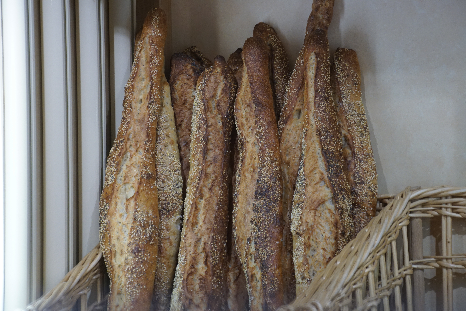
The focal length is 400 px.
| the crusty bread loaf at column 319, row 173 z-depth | 0.613m |
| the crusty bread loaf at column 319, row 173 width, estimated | 0.072m |
